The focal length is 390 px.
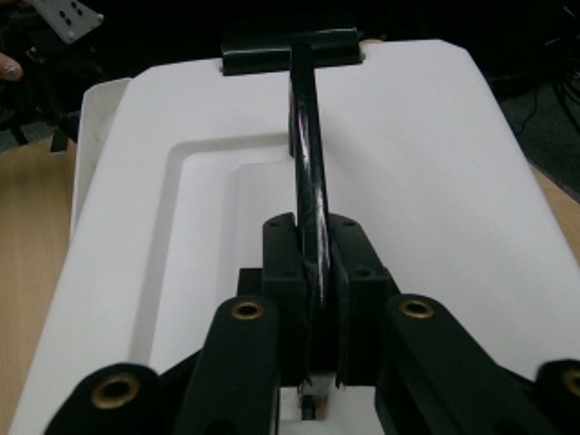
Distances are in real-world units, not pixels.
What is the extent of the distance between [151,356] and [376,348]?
0.071m

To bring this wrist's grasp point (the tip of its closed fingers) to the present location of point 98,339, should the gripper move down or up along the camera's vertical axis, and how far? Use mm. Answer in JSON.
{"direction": "down", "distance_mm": 27}

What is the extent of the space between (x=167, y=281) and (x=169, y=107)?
91 mm

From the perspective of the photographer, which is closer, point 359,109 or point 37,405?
point 37,405

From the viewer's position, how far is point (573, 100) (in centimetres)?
157.7

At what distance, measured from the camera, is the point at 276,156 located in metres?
0.170

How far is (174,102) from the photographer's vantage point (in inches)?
7.33

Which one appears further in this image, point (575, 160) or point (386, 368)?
point (575, 160)

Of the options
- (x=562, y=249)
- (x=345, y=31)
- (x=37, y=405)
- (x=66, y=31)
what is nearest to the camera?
(x=37, y=405)

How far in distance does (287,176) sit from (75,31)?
0.304 meters

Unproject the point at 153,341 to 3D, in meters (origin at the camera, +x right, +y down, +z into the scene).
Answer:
(-0.042, 0.038, 0.118)

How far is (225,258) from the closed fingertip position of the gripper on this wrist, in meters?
0.038

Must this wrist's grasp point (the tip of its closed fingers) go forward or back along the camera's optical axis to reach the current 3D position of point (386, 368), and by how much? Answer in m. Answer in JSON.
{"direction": "back", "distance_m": 0.040}

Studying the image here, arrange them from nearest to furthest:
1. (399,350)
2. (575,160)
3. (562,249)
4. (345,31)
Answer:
(399,350) < (562,249) < (345,31) < (575,160)

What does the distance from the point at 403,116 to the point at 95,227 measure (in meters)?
0.136

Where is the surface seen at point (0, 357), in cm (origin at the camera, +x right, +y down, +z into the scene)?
(-26.4, 12.8, 34.7)

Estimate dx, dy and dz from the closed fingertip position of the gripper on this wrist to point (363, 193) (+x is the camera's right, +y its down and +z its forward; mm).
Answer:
(23, -18, 39)

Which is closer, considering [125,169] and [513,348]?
[513,348]

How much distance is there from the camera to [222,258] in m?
0.138

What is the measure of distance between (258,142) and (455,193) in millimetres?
83

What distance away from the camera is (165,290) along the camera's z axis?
0.433ft

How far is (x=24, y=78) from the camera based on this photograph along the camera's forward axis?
345mm

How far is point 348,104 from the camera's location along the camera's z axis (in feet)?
0.589

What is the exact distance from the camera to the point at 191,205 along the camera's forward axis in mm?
160

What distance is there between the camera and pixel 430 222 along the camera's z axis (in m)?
0.136

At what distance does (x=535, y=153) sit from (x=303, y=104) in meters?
1.578

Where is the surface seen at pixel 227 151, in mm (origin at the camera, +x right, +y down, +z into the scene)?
(-28, -29, 173)
